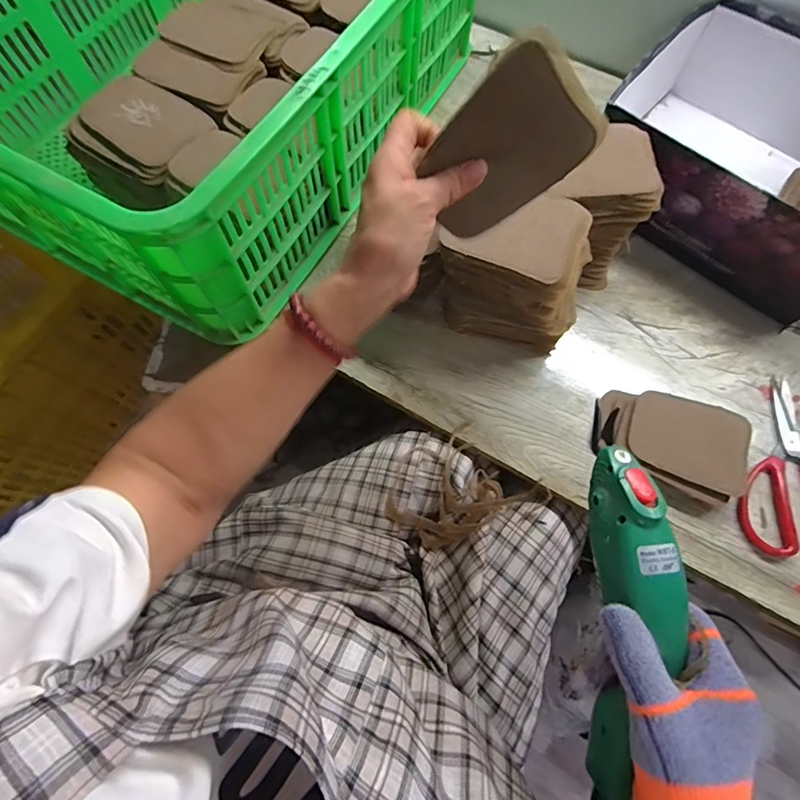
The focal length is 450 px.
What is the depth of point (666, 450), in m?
0.44
